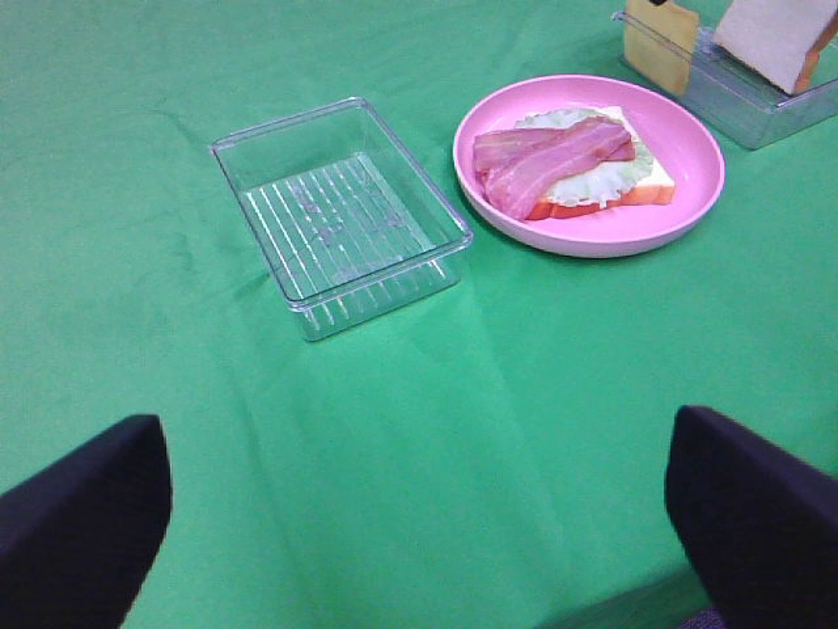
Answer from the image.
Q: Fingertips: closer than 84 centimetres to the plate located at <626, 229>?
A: Yes
